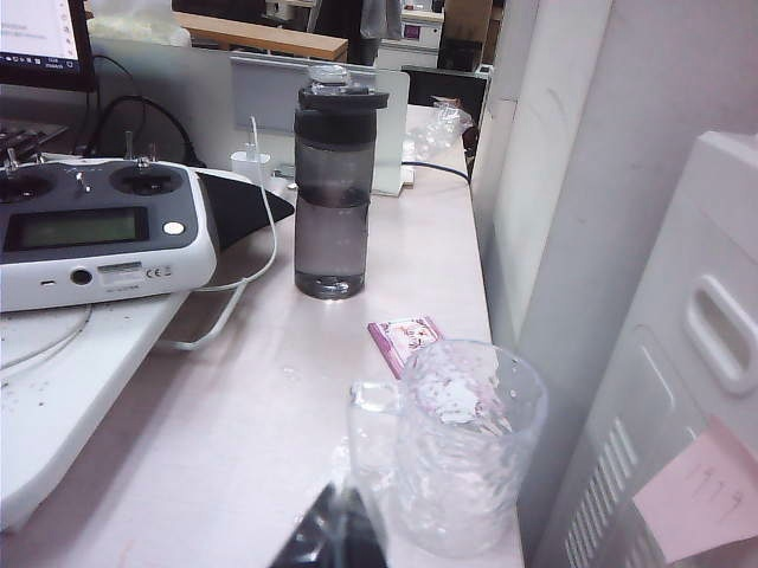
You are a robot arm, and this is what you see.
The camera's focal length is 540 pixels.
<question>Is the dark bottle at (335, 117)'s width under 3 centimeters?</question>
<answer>No</answer>
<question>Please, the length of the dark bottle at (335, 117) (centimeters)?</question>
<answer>It's about 21 centimeters long.</answer>
